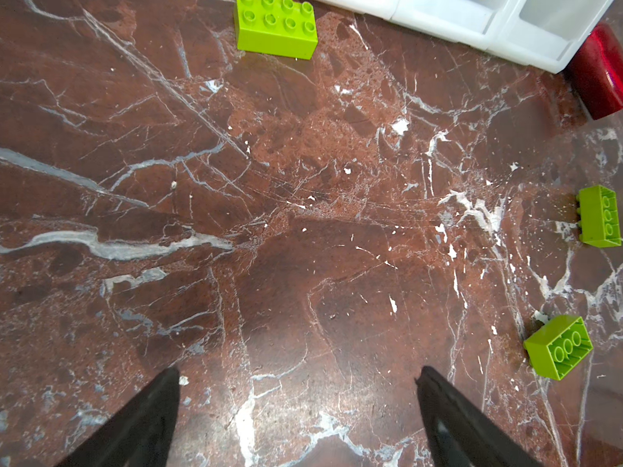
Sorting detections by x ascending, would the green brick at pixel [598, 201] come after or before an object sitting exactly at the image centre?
after

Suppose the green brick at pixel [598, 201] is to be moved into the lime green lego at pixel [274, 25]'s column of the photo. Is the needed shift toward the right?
no

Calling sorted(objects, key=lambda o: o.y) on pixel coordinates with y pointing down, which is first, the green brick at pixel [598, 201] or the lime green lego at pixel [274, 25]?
the lime green lego

